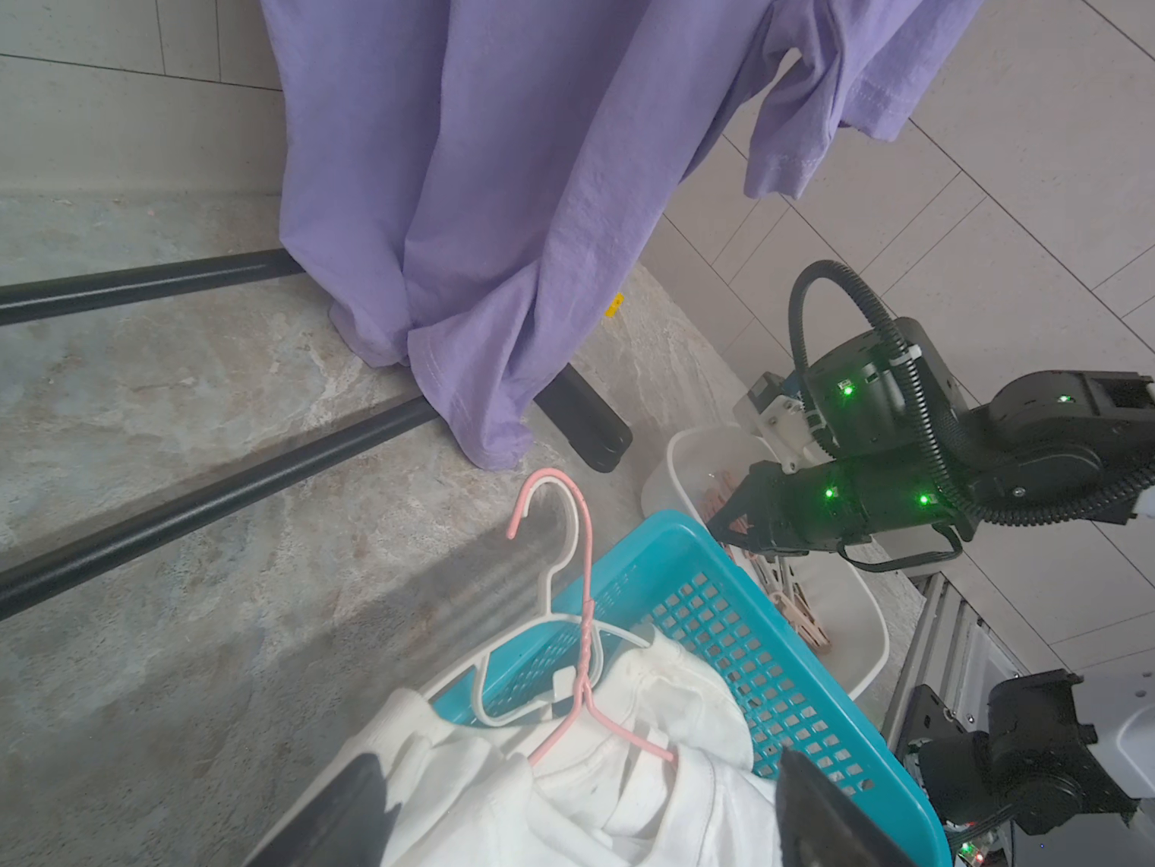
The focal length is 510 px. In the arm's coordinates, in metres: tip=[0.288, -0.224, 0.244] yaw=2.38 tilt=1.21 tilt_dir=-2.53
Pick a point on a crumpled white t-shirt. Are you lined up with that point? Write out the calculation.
Crumpled white t-shirt: pixel (474, 820)
Where the gripper would land if lowered vertically: (439, 837)
Error right in the image ≈ 0.012 m
Error up in the image ≈ 0.006 m
Image right, in the arm's axes = (cos(yaw), sin(yaw)) = (cos(2.38), sin(2.38)) = (-0.724, 0.690)
Image up, in the arm's axes = (-sin(yaw), cos(yaw)) = (-0.690, -0.724)
Move = error right * image right + error up * image up = 0.012 * (-0.724, 0.690) + 0.006 * (-0.690, -0.724) = (-0.013, 0.004) m
New position = tip + move = (0.288, -0.224) + (-0.013, 0.004) = (0.275, -0.220) m
Distance to move = sqrt((-0.013)^2 + 0.004^2) = 0.014 m
Lined up (within 0.02 m)? 0.014 < 0.02, so yes
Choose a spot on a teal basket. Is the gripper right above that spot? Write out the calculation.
Teal basket: pixel (711, 633)
Where the gripper would land if lowered vertically: (439, 837)
Error right in the image ≈ 0.184 m
Error up in the image ≈ 0.126 m
Image right, in the arm's axes = (cos(yaw), sin(yaw)) = (cos(2.38), sin(2.38)) = (-0.724, 0.690)
Image up, in the arm's axes = (-sin(yaw), cos(yaw)) = (-0.690, -0.724)
Move = error right * image right + error up * image up = 0.184 * (-0.724, 0.690) + 0.126 * (-0.690, -0.724) = (-0.220, 0.036) m
New position = tip + move = (0.288, -0.224) + (-0.220, 0.036) = (0.068, -0.188) m
Distance to move = sqrt((-0.220)^2 + 0.036^2) = 0.223 m
Lined up (within 0.02 m)? 0.223 >= 0.02, so no
